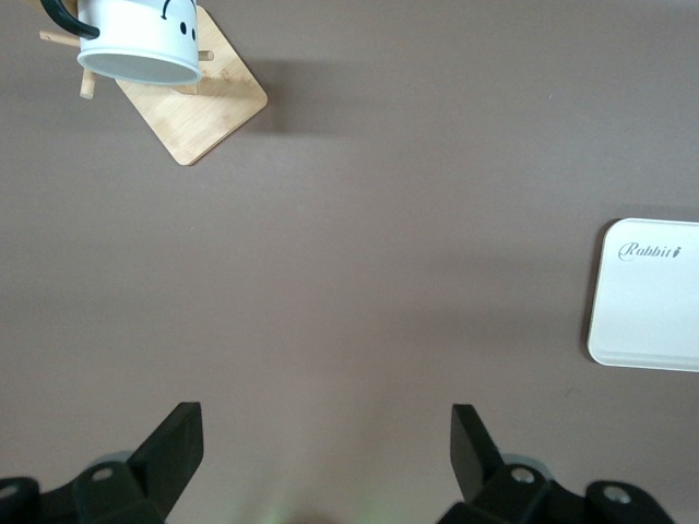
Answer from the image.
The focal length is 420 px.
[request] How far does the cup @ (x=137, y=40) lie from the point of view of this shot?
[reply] 321 mm
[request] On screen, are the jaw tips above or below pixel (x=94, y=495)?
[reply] above
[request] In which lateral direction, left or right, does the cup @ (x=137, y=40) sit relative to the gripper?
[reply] left
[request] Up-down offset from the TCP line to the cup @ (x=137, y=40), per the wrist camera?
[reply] 220 mm up
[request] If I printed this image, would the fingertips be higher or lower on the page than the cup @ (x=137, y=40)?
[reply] lower
